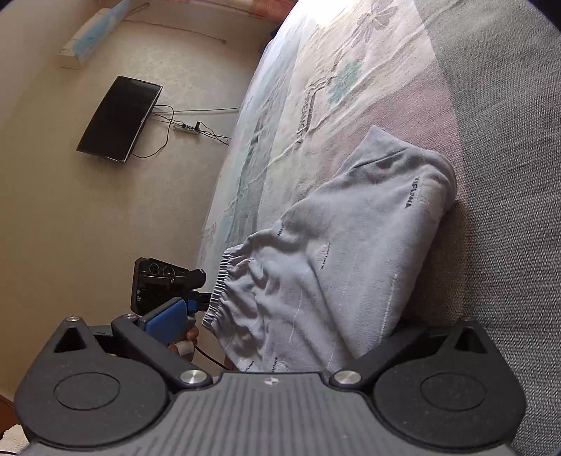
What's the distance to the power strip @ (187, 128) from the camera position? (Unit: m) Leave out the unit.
1.81
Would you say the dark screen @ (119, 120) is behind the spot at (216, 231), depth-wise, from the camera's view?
Yes
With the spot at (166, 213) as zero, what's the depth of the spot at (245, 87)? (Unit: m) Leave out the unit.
0.33
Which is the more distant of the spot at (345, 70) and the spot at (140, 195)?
spot at (140, 195)
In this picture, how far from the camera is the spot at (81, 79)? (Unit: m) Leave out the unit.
1.49
